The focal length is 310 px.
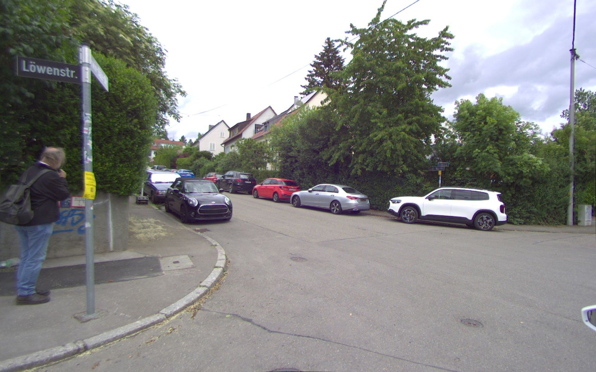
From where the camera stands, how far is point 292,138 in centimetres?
2499

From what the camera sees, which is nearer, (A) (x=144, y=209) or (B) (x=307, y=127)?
(A) (x=144, y=209)

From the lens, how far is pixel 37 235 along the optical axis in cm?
360

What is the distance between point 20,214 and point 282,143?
21292mm

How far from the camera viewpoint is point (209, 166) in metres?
41.0

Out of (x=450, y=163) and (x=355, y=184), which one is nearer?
(x=450, y=163)

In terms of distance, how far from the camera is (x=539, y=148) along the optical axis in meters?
15.7

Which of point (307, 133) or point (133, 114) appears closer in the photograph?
point (133, 114)

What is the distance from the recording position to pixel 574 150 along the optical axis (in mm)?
16496

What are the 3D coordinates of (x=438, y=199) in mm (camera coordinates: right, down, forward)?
(5809, 442, 12876)

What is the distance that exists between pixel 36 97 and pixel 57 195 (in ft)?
8.31

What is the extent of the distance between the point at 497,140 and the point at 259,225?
12.9 meters

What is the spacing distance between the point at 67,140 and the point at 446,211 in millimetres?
12687

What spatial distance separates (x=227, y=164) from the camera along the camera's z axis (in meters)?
38.5

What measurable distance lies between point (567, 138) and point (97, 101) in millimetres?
21052

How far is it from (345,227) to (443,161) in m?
8.46

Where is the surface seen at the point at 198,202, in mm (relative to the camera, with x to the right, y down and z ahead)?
(-3382, 472, 10154)

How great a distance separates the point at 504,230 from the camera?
12103 millimetres

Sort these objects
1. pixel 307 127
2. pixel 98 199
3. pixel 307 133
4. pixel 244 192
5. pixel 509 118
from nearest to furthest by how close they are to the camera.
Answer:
pixel 98 199
pixel 509 118
pixel 307 133
pixel 307 127
pixel 244 192

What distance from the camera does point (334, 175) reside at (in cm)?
2024

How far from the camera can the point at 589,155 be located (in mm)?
15960

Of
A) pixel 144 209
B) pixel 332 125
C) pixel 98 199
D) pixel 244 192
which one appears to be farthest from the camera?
pixel 244 192

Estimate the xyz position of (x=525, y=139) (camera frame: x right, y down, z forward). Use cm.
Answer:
(1182, -244, 1608)
